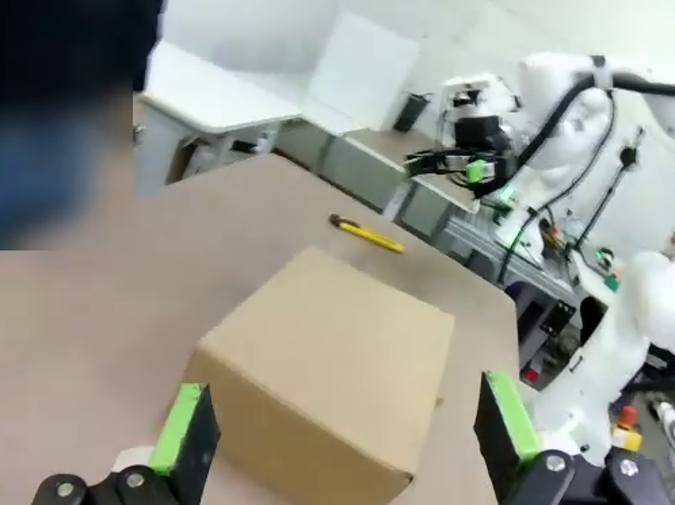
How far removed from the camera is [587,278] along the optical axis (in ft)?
6.031

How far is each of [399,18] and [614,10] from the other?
1434 mm

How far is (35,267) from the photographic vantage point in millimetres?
419

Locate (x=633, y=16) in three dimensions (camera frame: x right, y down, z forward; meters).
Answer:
(1.921, -1.480, 2.486)

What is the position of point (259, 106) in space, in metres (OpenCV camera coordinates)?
(-0.208, -0.395, 1.276)

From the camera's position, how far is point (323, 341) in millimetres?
403

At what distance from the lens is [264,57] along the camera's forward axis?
2.644 m

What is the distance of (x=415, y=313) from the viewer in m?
0.510

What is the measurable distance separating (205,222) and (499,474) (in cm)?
58.3

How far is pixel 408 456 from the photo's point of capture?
33.1 cm

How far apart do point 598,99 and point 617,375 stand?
45.2cm

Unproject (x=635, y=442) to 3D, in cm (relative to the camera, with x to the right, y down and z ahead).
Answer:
(60.3, 38.3, 81.4)

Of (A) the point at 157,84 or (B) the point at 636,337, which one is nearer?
(B) the point at 636,337

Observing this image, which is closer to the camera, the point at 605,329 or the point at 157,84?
the point at 605,329

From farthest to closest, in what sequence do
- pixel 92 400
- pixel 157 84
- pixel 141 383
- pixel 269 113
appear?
pixel 269 113 → pixel 157 84 → pixel 141 383 → pixel 92 400

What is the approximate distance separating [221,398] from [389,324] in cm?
19.0

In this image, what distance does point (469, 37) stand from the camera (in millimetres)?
2846

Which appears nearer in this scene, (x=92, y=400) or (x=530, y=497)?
(x=530, y=497)

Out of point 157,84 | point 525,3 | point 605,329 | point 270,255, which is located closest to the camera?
point 270,255

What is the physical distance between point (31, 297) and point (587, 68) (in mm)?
779

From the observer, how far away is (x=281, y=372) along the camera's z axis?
0.350m

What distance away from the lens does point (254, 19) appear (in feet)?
7.716

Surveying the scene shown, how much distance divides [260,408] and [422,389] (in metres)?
0.144
